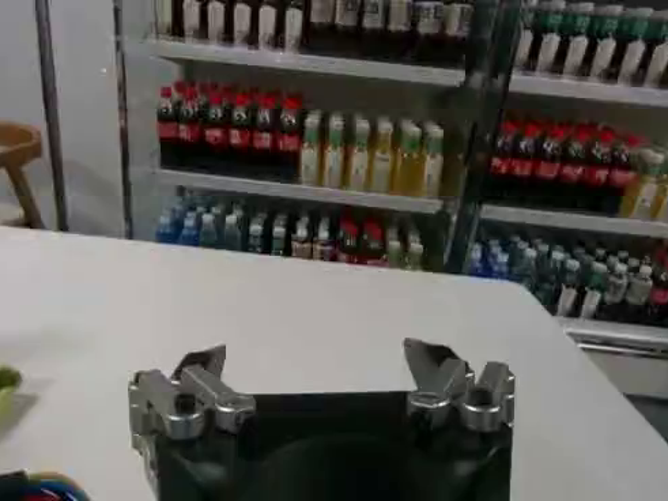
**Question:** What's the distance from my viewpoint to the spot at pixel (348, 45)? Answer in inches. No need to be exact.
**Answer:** 50 in

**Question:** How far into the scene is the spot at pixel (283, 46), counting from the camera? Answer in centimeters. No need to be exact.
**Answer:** 126 cm

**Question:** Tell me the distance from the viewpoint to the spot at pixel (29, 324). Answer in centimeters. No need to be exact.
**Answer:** 42 cm

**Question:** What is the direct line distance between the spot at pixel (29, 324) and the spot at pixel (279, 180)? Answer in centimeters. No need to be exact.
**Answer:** 96 cm

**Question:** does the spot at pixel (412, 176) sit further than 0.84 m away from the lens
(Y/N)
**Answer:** Y

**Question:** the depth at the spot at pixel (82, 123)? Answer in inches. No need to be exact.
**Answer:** 73 in

